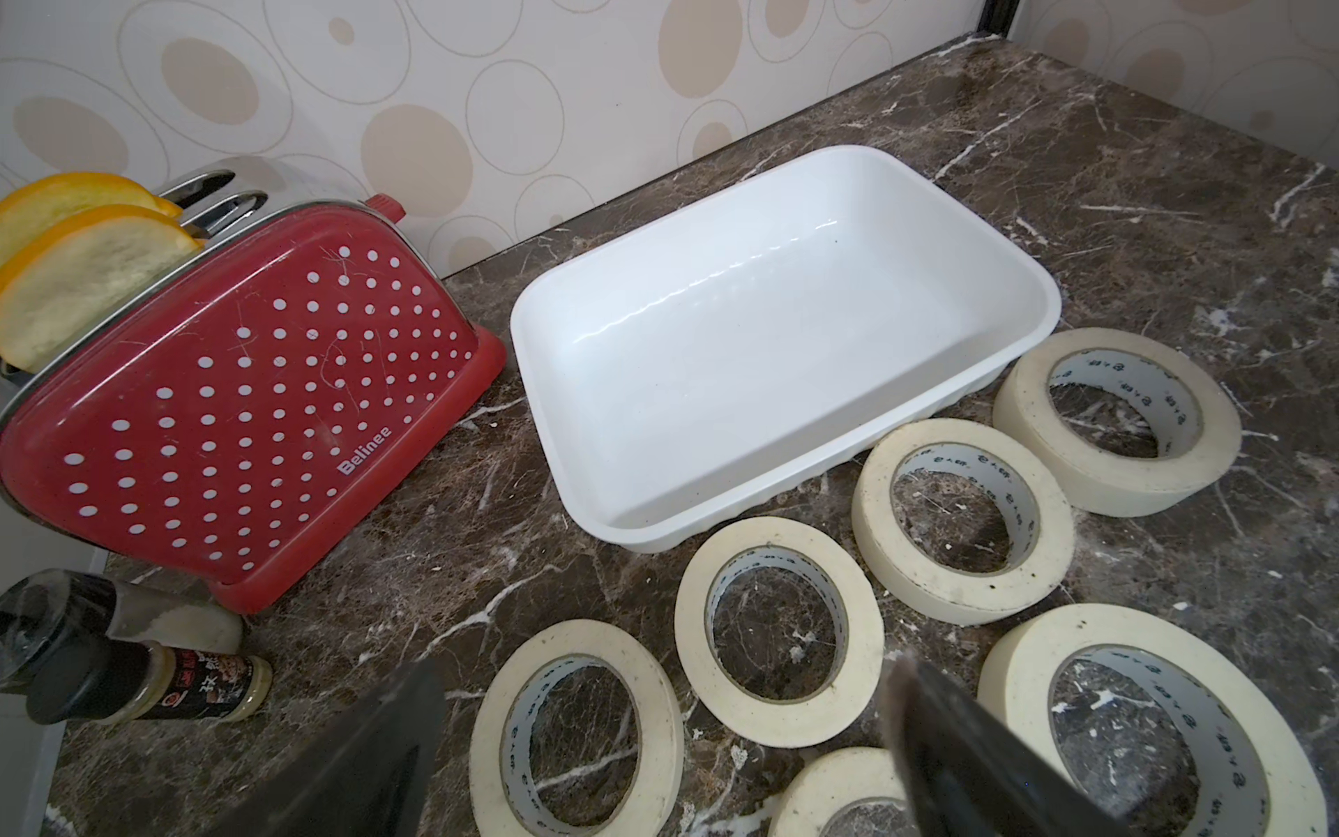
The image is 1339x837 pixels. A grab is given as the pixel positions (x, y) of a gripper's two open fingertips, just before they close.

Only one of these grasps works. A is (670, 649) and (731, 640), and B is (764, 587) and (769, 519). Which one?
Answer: A

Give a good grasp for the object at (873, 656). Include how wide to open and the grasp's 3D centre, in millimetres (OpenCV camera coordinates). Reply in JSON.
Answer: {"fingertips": [[812, 638], [893, 660]], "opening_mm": 45, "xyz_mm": [111, 128, 278]}

